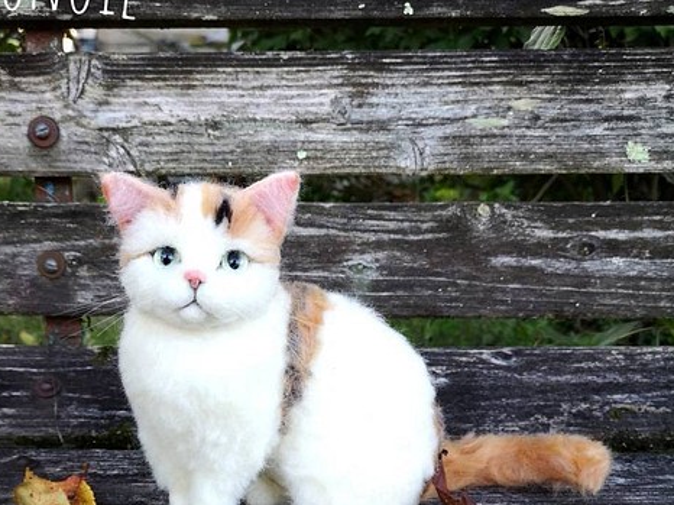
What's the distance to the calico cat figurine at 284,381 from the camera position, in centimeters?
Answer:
83.4
